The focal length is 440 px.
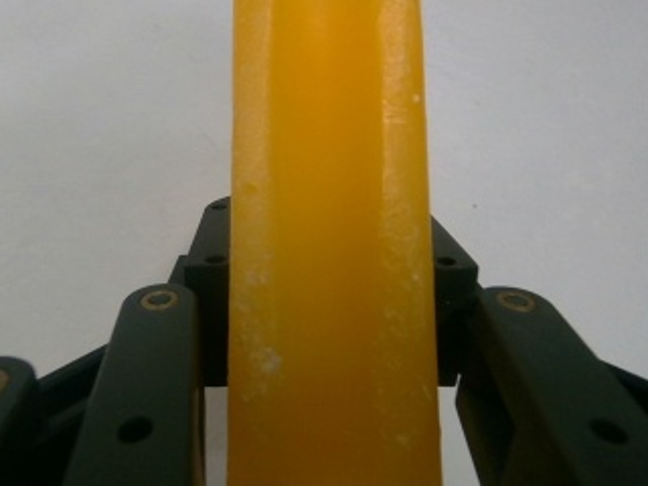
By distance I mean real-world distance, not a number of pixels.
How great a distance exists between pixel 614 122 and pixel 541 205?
2.35 inches

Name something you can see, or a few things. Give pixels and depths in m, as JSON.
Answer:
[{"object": "orange block", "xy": [331, 244], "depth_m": 0.074}]

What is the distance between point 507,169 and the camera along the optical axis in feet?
0.629

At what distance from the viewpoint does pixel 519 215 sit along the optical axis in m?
0.189

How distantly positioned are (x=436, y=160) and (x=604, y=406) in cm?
13.6

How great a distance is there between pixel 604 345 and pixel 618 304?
0.063ft

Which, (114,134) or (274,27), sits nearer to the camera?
(274,27)

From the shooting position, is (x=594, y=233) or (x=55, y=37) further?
(x=594, y=233)

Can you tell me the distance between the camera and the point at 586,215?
19.9cm

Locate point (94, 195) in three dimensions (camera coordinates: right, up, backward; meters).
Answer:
(-0.078, 0.016, -0.143)

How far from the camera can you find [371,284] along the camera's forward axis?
0.074m

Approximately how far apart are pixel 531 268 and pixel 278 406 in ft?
0.488

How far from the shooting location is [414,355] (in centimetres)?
7.3

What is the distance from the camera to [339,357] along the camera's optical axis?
0.235 ft

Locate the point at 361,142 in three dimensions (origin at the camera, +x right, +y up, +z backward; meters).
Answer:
(0.006, 0.017, -0.076)

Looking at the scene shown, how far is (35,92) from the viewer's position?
0.143 metres

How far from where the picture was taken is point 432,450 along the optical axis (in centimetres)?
7.2

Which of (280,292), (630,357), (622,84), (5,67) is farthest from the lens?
(622,84)
